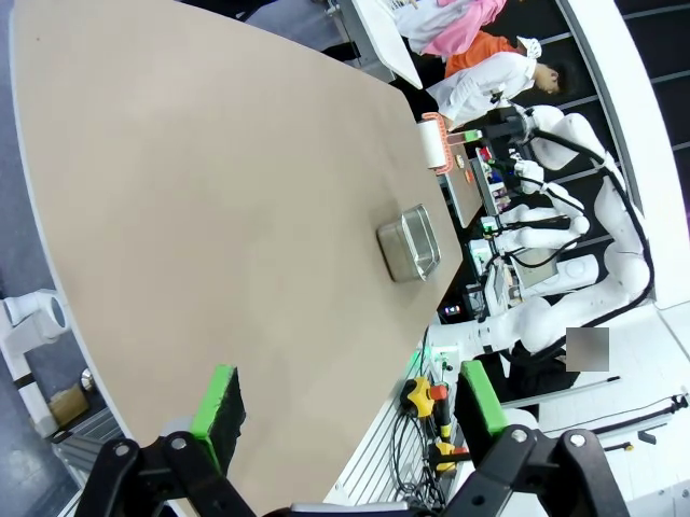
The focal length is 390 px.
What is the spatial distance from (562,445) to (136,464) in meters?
0.12

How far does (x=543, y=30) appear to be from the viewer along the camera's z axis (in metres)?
3.77

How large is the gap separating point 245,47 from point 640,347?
411.9 cm

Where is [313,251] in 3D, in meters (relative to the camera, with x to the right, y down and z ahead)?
(-0.040, -0.017, 0.498)

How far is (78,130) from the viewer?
0.24 m

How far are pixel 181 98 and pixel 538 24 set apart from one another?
511.7 centimetres

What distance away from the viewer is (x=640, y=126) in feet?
10.80

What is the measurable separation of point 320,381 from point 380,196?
1.385ft

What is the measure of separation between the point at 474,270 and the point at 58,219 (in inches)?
86.90

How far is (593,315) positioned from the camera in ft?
3.02

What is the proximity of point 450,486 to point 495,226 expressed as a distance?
6.289 ft

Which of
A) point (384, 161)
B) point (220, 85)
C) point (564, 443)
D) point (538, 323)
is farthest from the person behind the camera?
point (538, 323)

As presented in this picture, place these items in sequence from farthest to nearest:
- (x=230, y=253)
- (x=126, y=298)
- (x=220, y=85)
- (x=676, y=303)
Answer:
1. (x=676, y=303)
2. (x=220, y=85)
3. (x=230, y=253)
4. (x=126, y=298)

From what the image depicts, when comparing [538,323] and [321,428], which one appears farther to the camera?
[538,323]

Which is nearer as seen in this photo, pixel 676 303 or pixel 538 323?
pixel 538 323

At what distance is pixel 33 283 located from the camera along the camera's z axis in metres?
0.81

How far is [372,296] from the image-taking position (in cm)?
60.7

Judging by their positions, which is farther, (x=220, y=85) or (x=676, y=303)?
(x=676, y=303)

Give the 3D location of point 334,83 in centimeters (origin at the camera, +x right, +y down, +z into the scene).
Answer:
(-1.9, -35.5, 71.3)

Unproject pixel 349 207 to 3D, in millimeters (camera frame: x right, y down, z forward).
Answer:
(9, -92, 624)

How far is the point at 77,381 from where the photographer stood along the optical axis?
2.807 feet

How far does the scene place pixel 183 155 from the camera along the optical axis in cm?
34.3

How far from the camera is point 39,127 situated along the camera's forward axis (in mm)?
214
